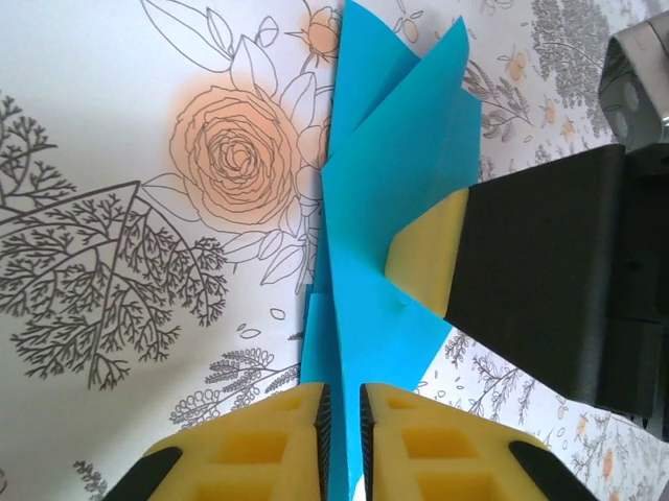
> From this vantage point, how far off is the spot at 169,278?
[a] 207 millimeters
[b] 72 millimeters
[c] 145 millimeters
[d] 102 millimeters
[d]
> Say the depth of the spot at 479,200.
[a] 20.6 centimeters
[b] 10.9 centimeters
[b]
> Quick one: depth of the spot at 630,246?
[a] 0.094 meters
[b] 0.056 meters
[a]
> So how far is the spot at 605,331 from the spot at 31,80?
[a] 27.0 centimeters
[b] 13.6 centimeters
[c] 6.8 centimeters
[b]
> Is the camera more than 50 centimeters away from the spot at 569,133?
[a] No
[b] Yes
[a]
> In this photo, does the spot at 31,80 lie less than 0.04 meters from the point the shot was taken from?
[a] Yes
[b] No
[b]
